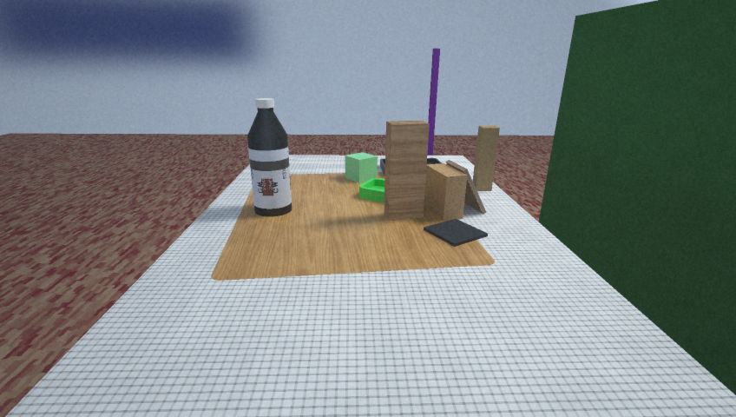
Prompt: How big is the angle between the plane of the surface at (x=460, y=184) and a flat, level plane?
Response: About 90°.

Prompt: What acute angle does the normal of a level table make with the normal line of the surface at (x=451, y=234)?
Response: About 0°.

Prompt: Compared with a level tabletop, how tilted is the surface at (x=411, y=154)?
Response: About 90°.

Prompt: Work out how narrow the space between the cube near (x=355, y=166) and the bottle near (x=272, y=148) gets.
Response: About 19.7 centimetres.

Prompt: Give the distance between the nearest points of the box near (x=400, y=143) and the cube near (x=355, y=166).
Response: About 19.2 centimetres.

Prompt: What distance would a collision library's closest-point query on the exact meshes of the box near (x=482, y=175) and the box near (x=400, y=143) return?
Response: About 18.4 centimetres.

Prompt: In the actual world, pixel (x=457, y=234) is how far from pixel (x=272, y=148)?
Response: About 33.2 centimetres.

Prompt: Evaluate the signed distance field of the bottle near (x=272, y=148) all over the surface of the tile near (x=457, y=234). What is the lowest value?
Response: About 24.4 centimetres.

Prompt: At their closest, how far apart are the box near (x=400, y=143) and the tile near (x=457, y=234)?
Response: About 4.0 centimetres.

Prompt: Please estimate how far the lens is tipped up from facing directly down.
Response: About 69°.

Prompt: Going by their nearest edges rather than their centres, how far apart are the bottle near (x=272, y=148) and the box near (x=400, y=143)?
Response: About 16.9 centimetres.

